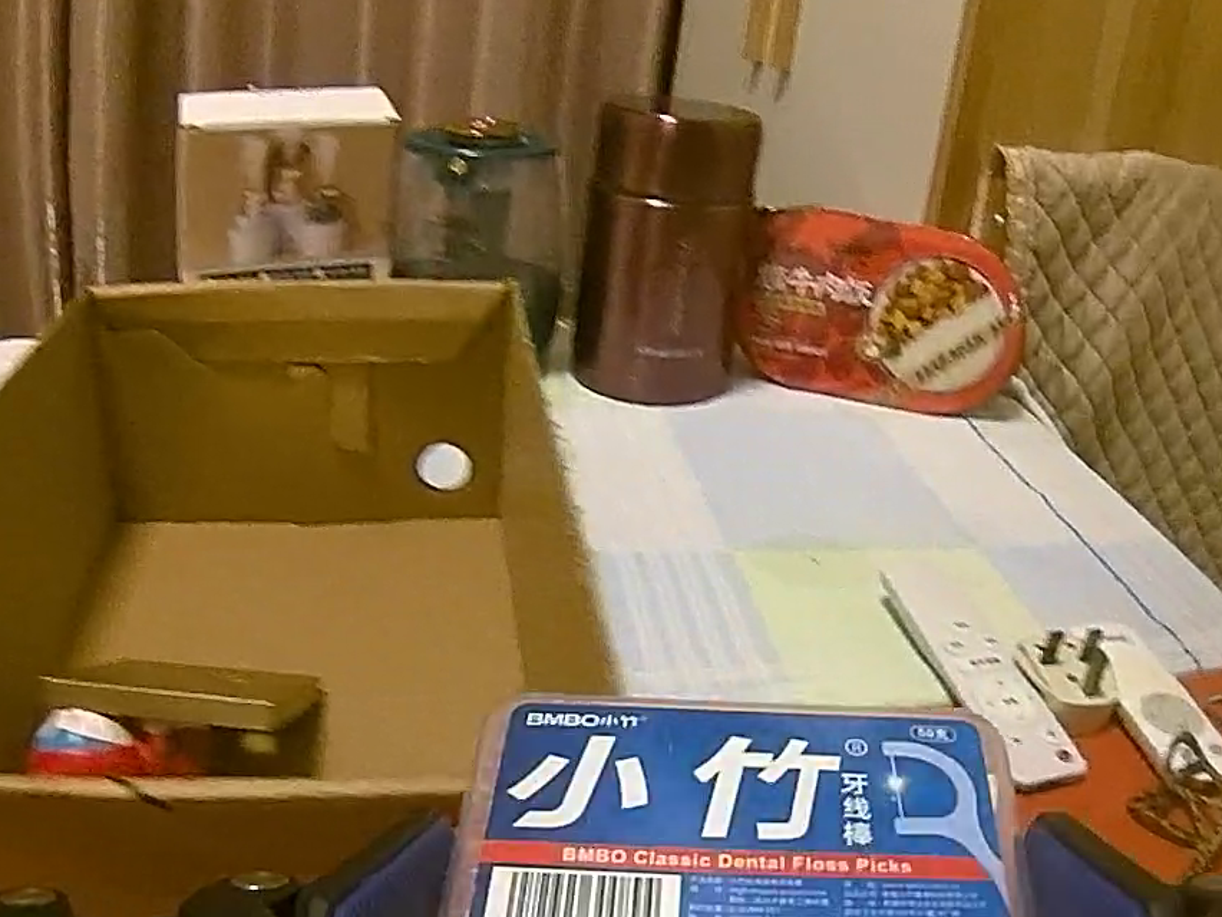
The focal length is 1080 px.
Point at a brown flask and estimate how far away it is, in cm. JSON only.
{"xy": [670, 203], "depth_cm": 64.8}
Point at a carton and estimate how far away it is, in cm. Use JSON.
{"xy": [192, 481], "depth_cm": 48.9}
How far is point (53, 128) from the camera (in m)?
1.20
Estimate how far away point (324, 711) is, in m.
0.41
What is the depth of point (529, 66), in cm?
142.5
